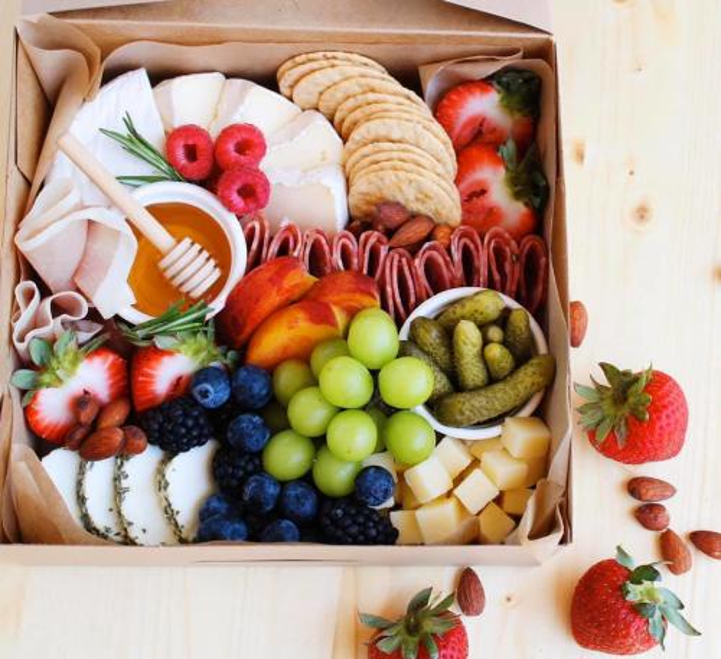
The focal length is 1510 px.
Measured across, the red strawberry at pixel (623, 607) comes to 0.04 metres.
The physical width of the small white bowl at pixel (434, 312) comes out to 0.07 metres.
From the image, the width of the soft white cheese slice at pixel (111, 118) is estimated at 0.04 metres.
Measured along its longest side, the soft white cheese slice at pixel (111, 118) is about 0.06 metres.
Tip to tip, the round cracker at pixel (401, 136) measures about 0.05 metres.
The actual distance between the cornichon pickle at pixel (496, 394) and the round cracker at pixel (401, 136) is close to 0.13 metres.
